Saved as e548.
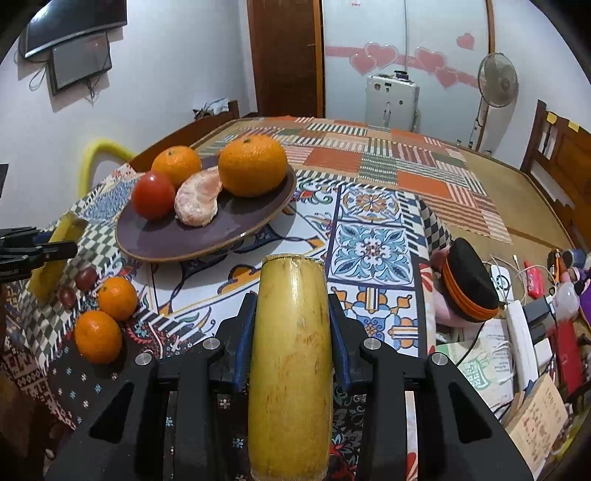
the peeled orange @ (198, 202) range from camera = 0.20 m
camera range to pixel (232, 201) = 0.22 m
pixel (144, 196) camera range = 0.18 m
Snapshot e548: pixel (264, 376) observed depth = 0.08 m
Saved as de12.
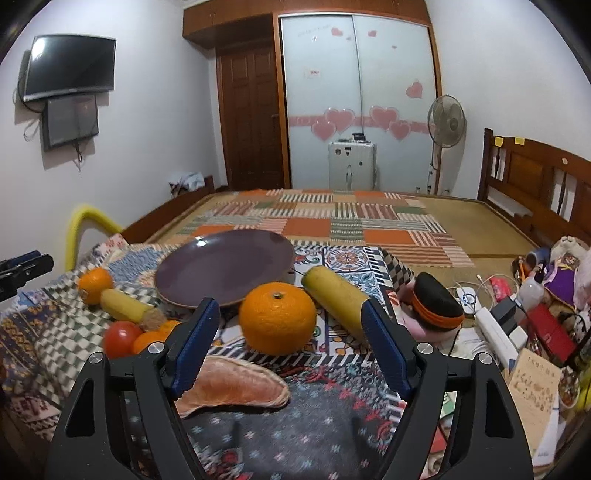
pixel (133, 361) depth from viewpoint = 0.06 m
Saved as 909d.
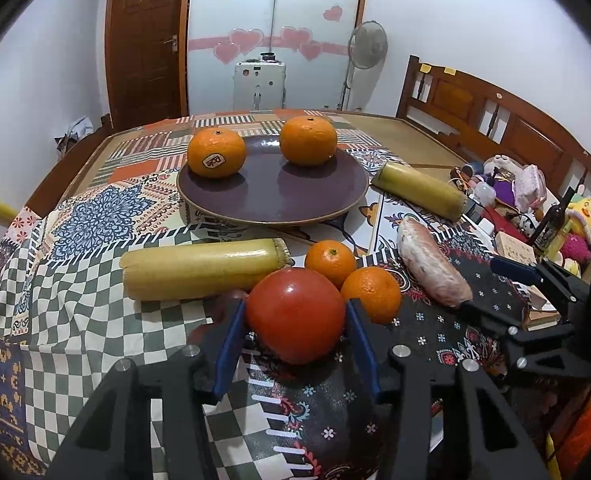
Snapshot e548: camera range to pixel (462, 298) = 0.24 m
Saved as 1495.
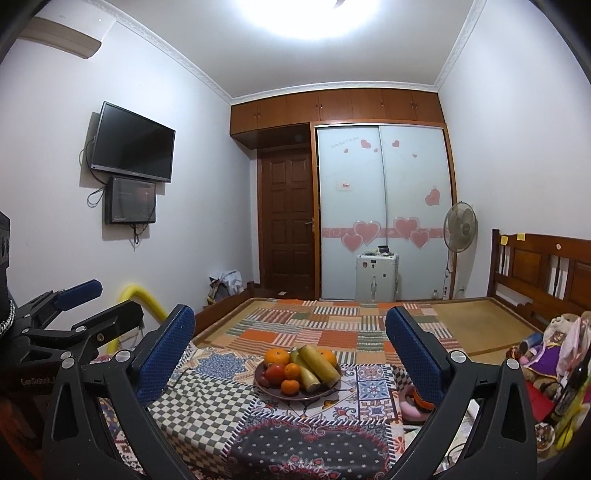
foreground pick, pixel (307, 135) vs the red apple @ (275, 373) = The red apple @ (275, 373)
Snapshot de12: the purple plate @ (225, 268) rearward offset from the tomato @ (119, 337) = 0.16 m
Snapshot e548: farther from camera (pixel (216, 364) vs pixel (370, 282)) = Pixel (370, 282)
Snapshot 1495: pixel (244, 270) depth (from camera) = 3.01 m
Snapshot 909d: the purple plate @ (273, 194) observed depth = 0.23 m
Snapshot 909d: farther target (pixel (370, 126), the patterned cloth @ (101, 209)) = Pixel (370, 126)
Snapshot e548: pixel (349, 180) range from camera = 0.62 m
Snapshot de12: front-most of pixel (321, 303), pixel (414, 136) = Pixel (321, 303)
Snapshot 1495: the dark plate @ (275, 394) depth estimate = 0.39 m
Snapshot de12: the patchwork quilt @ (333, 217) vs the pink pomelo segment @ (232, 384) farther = The patchwork quilt
